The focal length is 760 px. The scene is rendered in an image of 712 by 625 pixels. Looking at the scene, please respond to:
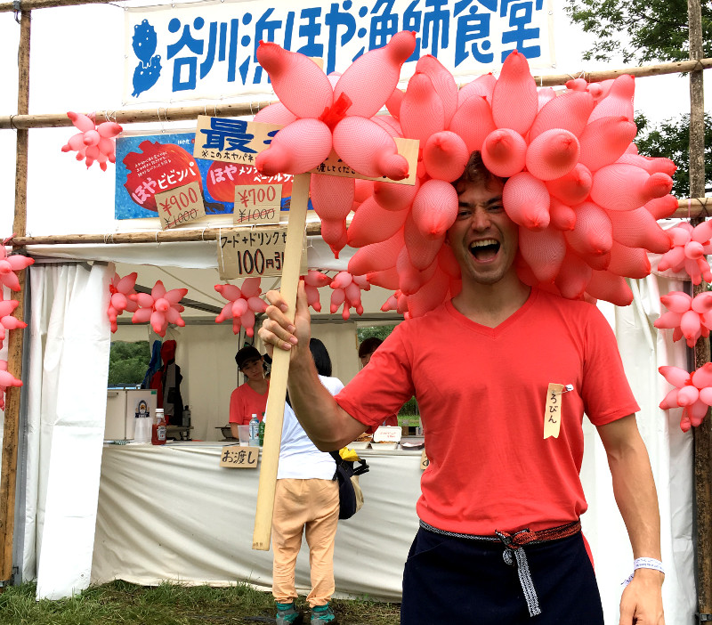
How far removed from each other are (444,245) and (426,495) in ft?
2.17

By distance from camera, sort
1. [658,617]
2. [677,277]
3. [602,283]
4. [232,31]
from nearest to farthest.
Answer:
[658,617] < [602,283] < [677,277] < [232,31]

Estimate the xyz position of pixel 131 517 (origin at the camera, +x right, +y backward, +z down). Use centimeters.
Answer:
(-173, -585, 158)

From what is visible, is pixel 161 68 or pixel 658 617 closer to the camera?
pixel 658 617

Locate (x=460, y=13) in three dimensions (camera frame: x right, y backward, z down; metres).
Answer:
(0.69, -4.99, -1.97)

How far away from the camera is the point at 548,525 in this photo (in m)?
1.75

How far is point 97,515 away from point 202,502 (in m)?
0.91

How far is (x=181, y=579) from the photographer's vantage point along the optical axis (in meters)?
5.71

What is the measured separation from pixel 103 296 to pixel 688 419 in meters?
3.91

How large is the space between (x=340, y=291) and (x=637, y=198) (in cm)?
357

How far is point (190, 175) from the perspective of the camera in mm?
5160

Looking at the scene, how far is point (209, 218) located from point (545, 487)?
12.6 feet

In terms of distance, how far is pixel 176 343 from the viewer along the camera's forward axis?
9727 millimetres

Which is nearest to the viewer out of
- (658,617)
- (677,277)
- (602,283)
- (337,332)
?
(658,617)

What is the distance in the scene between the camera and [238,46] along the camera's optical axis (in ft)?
17.6

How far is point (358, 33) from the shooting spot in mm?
5145

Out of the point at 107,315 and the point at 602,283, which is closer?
the point at 602,283

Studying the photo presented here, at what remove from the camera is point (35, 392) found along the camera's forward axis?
5.47 metres

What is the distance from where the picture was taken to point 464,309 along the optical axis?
76.9 inches

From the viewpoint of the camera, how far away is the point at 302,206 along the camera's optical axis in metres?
1.79

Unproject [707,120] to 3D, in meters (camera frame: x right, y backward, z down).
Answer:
(6.23, -13.44, -3.40)

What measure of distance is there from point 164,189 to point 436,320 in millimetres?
3706

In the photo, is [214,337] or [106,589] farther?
[214,337]
